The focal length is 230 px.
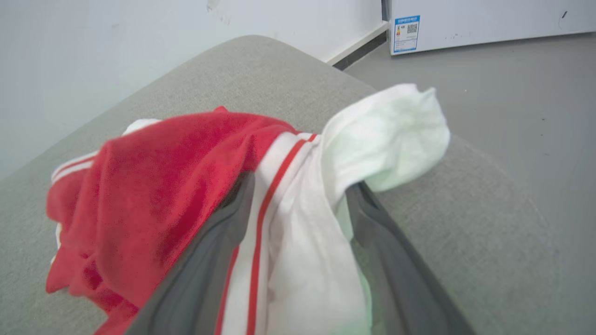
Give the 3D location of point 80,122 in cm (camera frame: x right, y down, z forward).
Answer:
(-50.8, -10.0, 51.1)

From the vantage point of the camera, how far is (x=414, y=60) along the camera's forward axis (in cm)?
75.7

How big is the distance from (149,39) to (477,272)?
2.170 ft

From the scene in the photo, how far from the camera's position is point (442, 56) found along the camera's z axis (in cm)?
72.4

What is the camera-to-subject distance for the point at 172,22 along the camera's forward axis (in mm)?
497

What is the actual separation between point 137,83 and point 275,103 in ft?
1.604

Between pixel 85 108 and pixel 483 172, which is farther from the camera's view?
pixel 85 108

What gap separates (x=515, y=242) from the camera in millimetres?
119

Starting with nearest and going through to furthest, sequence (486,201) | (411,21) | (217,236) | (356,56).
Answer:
(217,236) → (486,201) → (411,21) → (356,56)

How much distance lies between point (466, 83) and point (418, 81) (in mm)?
125

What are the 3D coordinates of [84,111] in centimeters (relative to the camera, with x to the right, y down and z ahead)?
(-49.1, -12.3, 50.5)

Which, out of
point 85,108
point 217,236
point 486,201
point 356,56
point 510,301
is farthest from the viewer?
point 356,56

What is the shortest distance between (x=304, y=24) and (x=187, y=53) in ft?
1.126

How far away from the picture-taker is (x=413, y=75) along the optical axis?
718 millimetres

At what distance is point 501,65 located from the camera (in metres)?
0.619

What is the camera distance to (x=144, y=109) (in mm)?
290

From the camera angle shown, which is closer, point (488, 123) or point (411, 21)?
point (488, 123)

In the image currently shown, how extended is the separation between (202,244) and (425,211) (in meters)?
0.127

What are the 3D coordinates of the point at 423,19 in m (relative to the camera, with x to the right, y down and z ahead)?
(0.376, -0.434, 0.665)

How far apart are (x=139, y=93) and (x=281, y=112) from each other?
0.823ft

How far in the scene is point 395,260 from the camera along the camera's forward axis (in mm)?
66

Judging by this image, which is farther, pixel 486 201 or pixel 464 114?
pixel 464 114

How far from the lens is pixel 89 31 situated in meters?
0.433
